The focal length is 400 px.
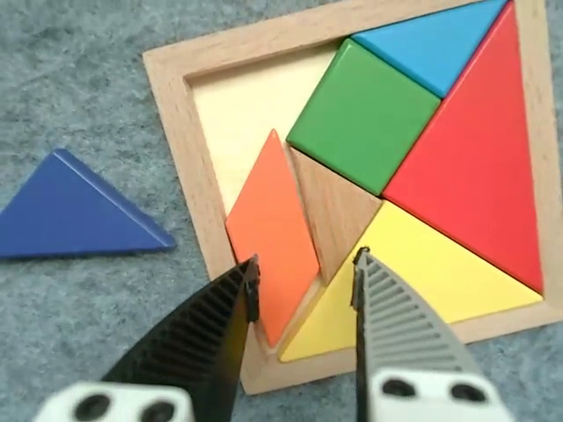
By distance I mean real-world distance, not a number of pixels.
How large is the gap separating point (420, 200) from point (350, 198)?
0.074 ft

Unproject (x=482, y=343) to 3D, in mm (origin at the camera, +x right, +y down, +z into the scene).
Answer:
(76, 50, 152)

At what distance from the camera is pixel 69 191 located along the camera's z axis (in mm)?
126

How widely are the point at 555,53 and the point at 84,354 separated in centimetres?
19.5

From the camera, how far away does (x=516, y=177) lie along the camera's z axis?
0.129m

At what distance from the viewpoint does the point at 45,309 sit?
0.144 meters

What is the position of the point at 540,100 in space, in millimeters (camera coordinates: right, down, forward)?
(81, -35, 125)

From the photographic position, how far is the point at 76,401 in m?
0.071

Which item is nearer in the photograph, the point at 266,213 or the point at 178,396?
the point at 178,396

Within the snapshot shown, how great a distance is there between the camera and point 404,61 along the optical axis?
12.1 centimetres

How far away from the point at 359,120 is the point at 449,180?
0.036 metres

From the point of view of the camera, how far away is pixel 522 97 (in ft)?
0.409

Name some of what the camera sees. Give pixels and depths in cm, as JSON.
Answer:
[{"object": "wood-coloured triangle", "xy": [334, 212], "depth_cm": 13.1}, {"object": "dark blue triangle", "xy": [75, 212], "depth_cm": 12.7}, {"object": "green square", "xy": [361, 113], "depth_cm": 12.4}, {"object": "orange parallelogram", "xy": [273, 229], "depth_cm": 13.2}, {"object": "red triangle", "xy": [475, 184], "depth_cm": 12.9}, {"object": "yellow triangle", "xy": [413, 272], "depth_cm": 13.5}]

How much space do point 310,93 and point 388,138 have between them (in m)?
0.029

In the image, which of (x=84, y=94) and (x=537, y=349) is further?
(x=537, y=349)

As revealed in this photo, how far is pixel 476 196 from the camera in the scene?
0.130m

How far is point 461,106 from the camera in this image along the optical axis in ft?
0.408

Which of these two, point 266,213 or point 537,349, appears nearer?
point 266,213
